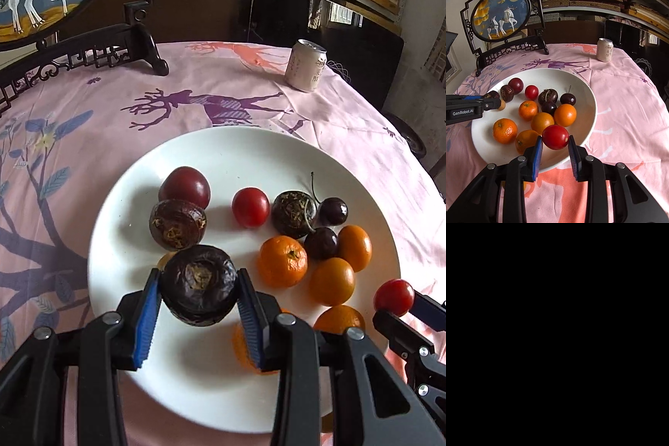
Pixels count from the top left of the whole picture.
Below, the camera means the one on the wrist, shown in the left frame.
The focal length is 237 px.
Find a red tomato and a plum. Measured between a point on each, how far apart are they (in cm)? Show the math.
Red tomato: pixel (250, 207), depth ≈ 17.7 cm
Plum: pixel (184, 186), depth ≈ 17.2 cm
Offset across the image ≈ 5.1 cm
Depth offset = 17.7 − 17.2 = 0.5 cm
Straight-line distance = √(offset across the image² + depth offset²) = √(5.1² + 0.5²) = 5.1 cm
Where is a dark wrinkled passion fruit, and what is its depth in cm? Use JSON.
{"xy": [197, 283], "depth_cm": 10.8}
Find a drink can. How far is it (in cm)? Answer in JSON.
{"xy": [307, 65], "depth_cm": 31.1}
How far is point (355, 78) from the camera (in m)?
1.042
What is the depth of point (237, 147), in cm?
22.6
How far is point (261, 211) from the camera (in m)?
0.178
